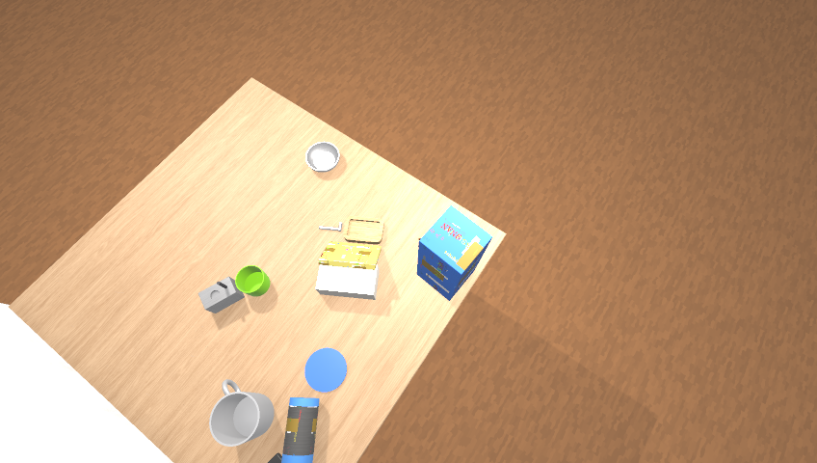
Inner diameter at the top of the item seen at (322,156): 8.4 cm
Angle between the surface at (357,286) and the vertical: 90°
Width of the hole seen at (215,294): 2.2 cm
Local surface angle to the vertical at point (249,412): 90°
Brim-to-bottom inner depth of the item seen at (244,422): 9.7 cm
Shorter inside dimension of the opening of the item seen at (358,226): 4.8 cm
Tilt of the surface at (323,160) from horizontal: 0°
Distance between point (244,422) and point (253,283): 30.6 cm
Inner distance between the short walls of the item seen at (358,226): 7.9 cm
